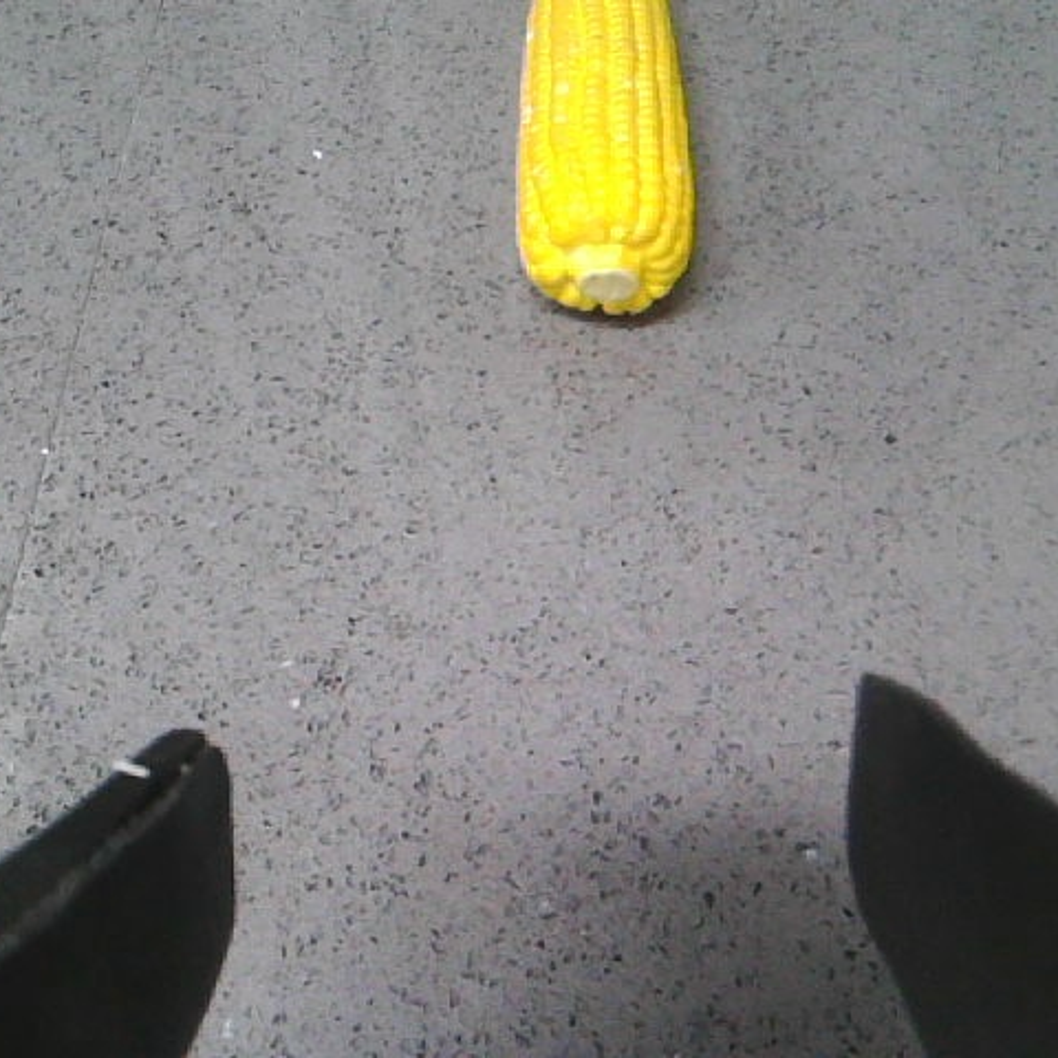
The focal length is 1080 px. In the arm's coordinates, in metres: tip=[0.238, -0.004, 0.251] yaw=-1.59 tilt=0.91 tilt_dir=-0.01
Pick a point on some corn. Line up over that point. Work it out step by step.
Corn: pixel (605, 137)
Where the gripper would land: (565, 991)
Error right in the image ≈ 0.018 m
Error up in the image ≈ 0.212 m
Image right, in the arm's axes = (cos(yaw), sin(yaw)) = (cos(-1.59), sin(-1.59)) = (-0.019, -1.000)
Image up, in the arm's axes = (-sin(yaw), cos(yaw)) = (1.000, -0.019)
Move = error right × image right + error up × image up = 0.018 × (-0.019, -1.000) + 0.212 × (1.000, -0.019) = (0.212, -0.022) m
Goal = tip + move = (0.238, -0.004) + (0.212, -0.022) = (0.450, -0.026) m
Distance to move = √(0.212² + (-0.022)²) = 0.213 m
Already lined up (within 0.02 m)? 0.213 ≥ 0.02, so no
